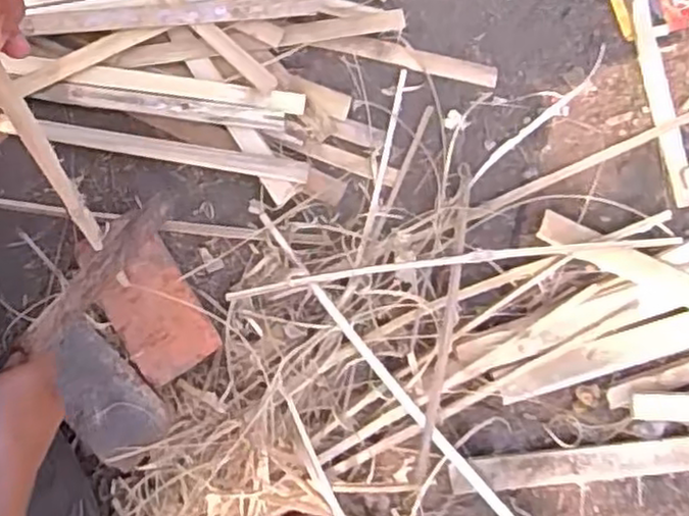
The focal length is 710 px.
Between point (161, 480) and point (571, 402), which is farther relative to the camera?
point (571, 402)

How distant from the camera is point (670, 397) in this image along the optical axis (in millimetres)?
817

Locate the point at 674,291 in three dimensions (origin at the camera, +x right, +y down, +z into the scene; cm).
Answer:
(34.5, 2.9, 84.3)

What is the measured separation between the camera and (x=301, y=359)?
75.8 cm

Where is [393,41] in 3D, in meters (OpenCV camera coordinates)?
(0.056, -0.258, 0.834)

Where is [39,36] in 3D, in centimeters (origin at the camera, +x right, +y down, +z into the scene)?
(-34.2, -24.8, 73.1)

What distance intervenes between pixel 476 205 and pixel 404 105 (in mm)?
139

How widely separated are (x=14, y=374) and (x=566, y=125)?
2.191 ft

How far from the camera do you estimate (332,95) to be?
32.13 inches

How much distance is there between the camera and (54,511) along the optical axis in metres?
0.59

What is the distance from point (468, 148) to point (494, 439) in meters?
0.32

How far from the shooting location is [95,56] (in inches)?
29.05

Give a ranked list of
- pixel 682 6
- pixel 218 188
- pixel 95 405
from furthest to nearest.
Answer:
pixel 682 6, pixel 218 188, pixel 95 405

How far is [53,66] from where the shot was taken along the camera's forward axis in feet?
2.40

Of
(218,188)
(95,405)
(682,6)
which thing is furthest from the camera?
(682,6)

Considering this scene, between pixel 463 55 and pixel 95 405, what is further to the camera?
pixel 463 55

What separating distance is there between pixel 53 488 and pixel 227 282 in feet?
0.91

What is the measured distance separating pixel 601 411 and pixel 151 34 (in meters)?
0.63

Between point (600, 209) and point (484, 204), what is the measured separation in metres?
0.13

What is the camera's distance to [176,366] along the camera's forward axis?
733mm

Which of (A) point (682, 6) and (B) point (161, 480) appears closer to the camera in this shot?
(B) point (161, 480)

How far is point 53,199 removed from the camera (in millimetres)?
762

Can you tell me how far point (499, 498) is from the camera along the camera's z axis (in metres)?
0.81
